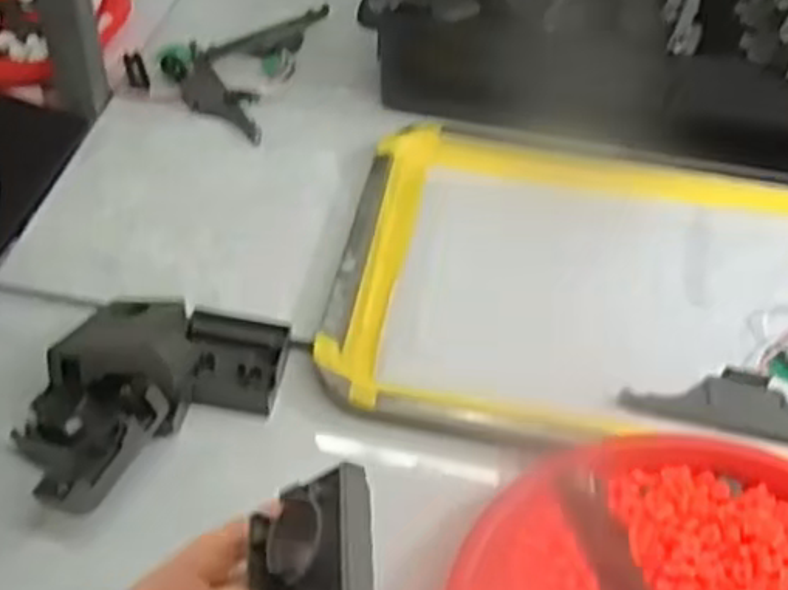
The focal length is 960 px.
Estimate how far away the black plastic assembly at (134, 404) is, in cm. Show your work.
Endpoints: (30, 463), (286, 326)
True span ~ 16.3 cm
Span in the image = sqrt((286 - 30)**2 + (463 - 326)**2) = 290 px
Distance = focal length * true span / span in the image = 960 * 16.3 / 290 = 54.0 cm
